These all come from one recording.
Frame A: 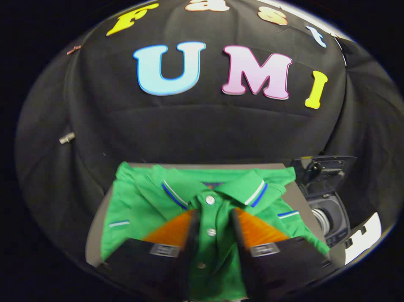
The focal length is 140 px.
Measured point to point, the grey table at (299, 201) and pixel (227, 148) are 62.1 cm apart.
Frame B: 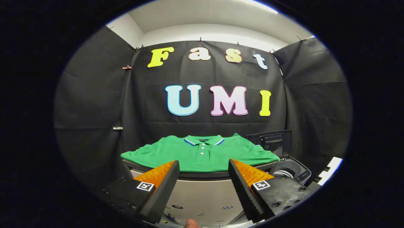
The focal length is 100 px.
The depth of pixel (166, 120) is 87.4 cm.
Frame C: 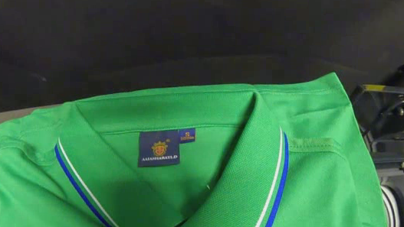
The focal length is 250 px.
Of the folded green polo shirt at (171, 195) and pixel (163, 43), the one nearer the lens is the folded green polo shirt at (171, 195).
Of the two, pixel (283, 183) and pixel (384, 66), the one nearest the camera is pixel (283, 183).
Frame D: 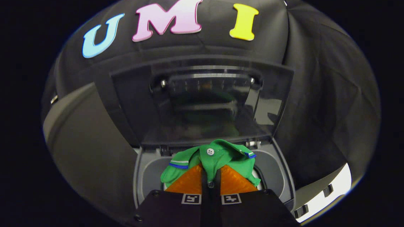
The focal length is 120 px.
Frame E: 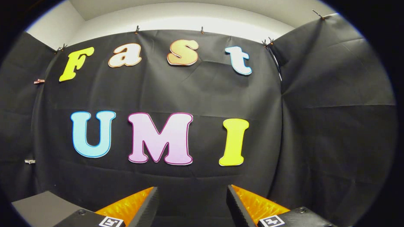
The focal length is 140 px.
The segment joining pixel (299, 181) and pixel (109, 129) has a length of 116.5 cm.
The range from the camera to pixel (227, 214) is 70.5 cm.
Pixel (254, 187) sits 76.3 cm from the camera.
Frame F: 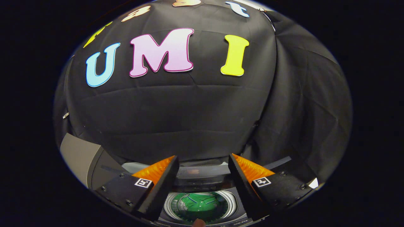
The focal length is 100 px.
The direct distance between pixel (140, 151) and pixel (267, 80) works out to 127.3 cm.
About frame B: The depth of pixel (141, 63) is 83.0 cm.
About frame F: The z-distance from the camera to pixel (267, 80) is 59.7 cm.
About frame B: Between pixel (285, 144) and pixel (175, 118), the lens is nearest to pixel (285, 144).
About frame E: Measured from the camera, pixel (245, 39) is 93.4 cm away.
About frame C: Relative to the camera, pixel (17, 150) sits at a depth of 17.6 cm.
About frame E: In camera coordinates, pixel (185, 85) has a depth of 78.2 cm.
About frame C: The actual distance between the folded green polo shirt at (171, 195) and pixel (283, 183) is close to 7.9 cm.
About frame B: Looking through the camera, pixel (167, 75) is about 86.2 cm away.
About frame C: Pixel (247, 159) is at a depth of 16.8 cm.
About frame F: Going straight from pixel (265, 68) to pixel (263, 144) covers 70.9 cm.
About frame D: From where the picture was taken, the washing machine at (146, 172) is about 21.6 cm away.
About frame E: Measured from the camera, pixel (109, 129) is 66.1 cm away.
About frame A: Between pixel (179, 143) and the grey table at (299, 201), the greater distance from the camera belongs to pixel (179, 143).
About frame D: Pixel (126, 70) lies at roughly 16.8 cm from the camera.
